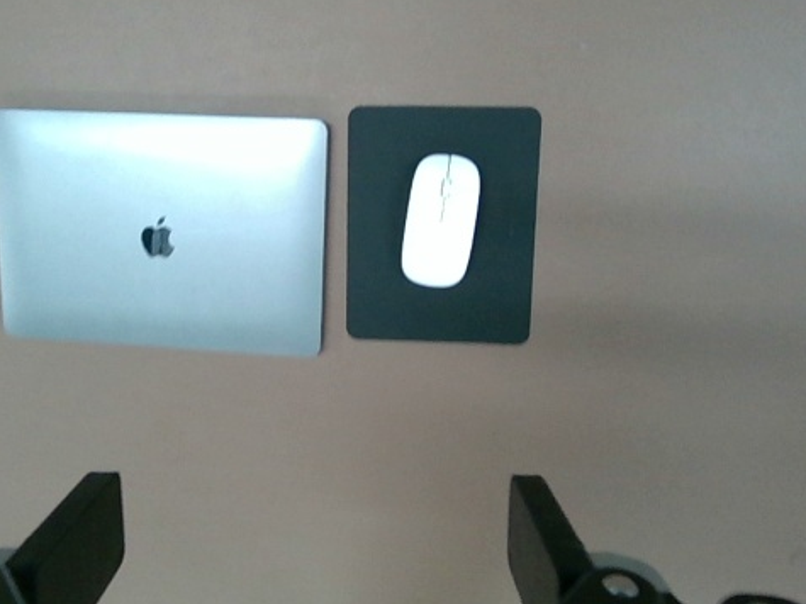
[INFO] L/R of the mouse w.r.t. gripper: Right
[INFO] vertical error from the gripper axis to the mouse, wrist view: Up 6.0 cm
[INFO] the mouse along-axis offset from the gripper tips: 40.1 cm
